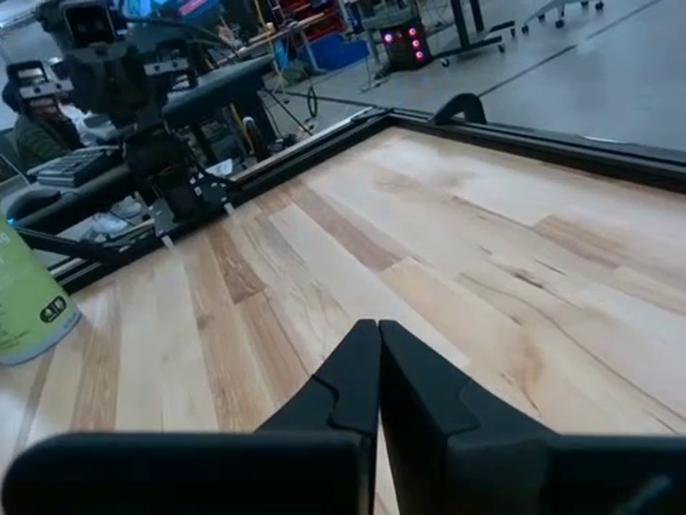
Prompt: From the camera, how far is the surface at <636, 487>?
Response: I'd estimate 3.5 cm.

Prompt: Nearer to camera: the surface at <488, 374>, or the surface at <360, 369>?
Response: The surface at <360, 369> is the nearer one.

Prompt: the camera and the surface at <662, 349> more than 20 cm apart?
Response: Yes.

